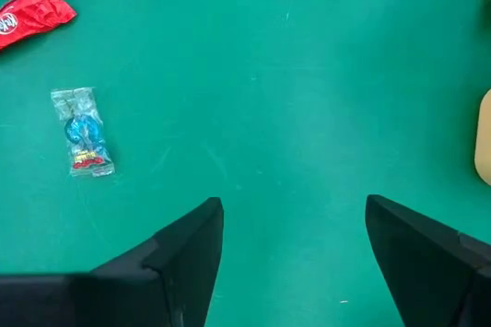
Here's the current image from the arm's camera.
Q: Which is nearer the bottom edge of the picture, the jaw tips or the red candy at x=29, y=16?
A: the jaw tips
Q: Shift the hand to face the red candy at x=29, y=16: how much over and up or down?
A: 20.0 cm left and 8.3 cm up
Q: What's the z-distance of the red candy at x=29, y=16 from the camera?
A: 23.8 cm
